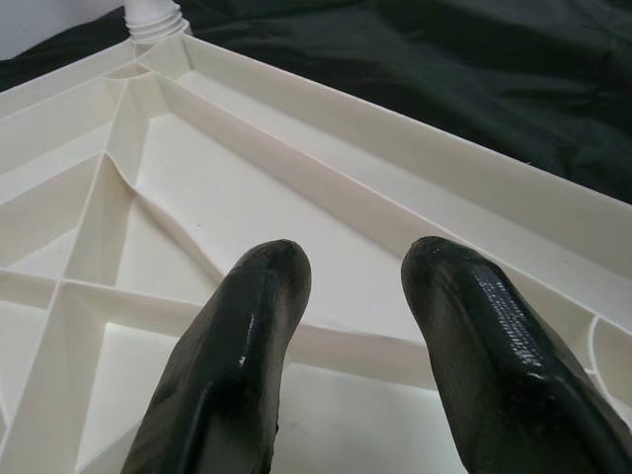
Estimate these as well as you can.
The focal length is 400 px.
From where the picture was taken, the surface at (537,235) is about 18.2 cm away.
The Euclidean distance from the surface at (238,66) to the surface at (537,235) measures 22.6 cm.
The straight-line distance between the surface at (498,243) and the surface at (444,361) is 12.1 cm.
The range from the camera to the surface at (454,310) is 7.1 cm.
